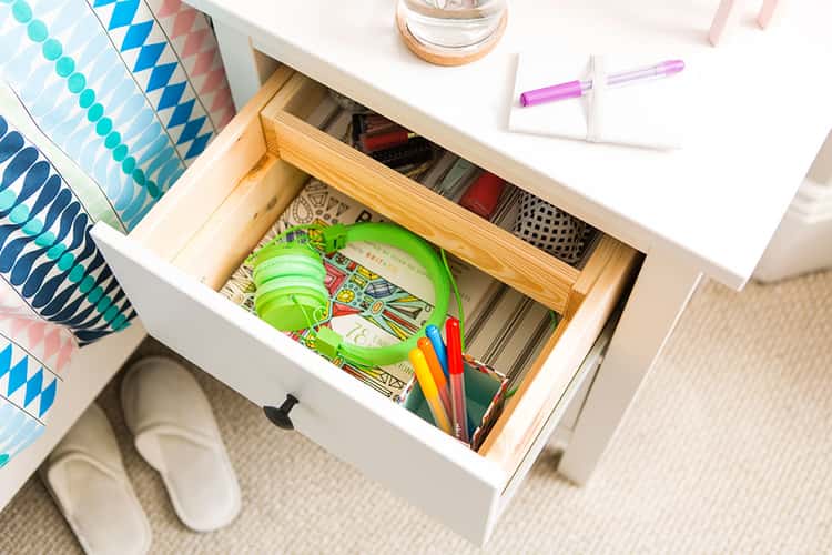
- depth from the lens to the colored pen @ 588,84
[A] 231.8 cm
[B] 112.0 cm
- B
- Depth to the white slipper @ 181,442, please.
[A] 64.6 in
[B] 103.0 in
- A
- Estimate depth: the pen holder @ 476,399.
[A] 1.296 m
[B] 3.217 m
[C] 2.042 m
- A
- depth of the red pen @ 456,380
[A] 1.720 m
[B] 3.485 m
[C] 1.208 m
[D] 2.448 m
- C
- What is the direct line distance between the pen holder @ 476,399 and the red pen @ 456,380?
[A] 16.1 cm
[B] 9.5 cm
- B
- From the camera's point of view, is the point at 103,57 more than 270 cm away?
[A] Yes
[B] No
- B
